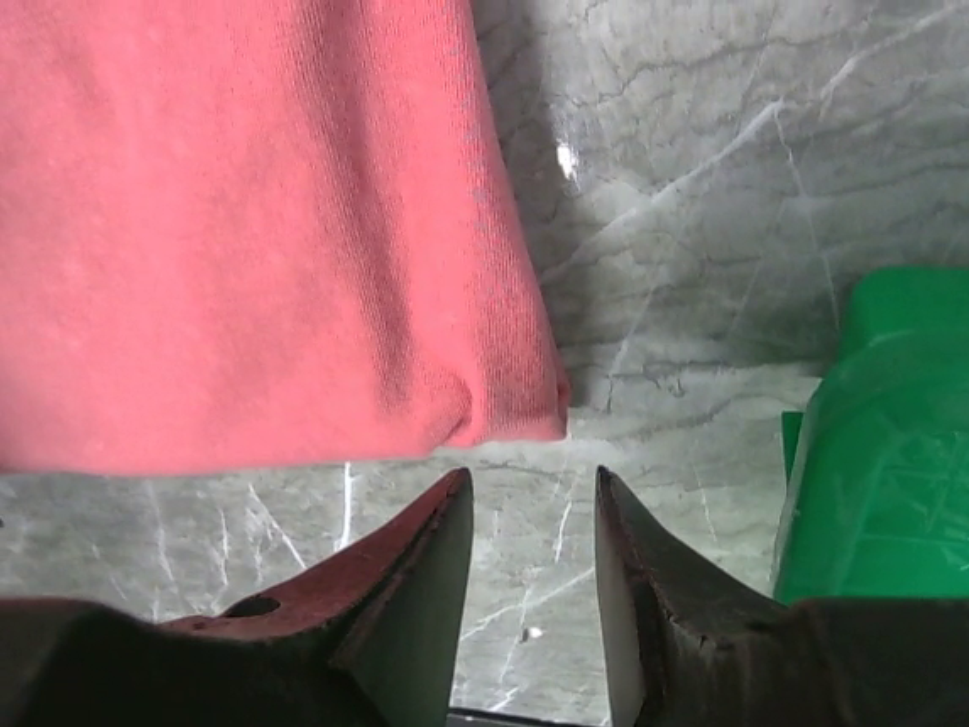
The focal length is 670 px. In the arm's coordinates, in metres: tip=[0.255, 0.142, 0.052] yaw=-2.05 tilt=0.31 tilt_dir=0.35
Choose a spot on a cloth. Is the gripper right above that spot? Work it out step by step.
Cloth: at (264, 266)
Where the gripper would land: (558, 413)
Gap right in the image ≈ -0.065 m
Gap up in the image ≈ 0.038 m
Image right, in the arm's axes = (cos(yaw), sin(yaw)) = (cos(-2.05), sin(-2.05)) = (-0.461, -0.887)
Image up, in the arm's axes = (-sin(yaw), cos(yaw)) = (0.887, -0.461)
Move = gap right · image right + gap up · image up = -0.065 · (-0.461, -0.887) + 0.038 · (0.887, -0.461) = (0.064, 0.040) m
Goal = tip + move = (0.255, 0.142) + (0.064, 0.040) = (0.319, 0.182) m
Distance to move = √(0.064² + 0.040²) = 0.075 m
Lined up (within 0.02 m)? 0.075 ≥ 0.02, so no
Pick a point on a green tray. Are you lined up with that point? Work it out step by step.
Green tray: at (934, 452)
Where the gripper would land: (558, 413)
Gap right in the image ≈ 0.095 m
Gap up in the image ≈ -0.009 m
Image right, in the arm's axes = (cos(yaw), sin(yaw)) = (cos(-2.05), sin(-2.05)) = (-0.461, -0.887)
Image up, in the arm's axes = (-sin(yaw), cos(yaw)) = (0.887, -0.461)
Move = gap right · image right + gap up · image up = 0.095 · (-0.461, -0.887) + (-0.009) · (0.887, -0.461) = (-0.052, -0.080) m
Goal = tip + move = (0.255, 0.142) + (-0.052, -0.080) = (0.203, 0.062) m
Distance to move = √((-0.052)² + (-0.080)²) = 0.095 m
Lined up (within 0.02 m)? 0.095 ≥ 0.02, so no
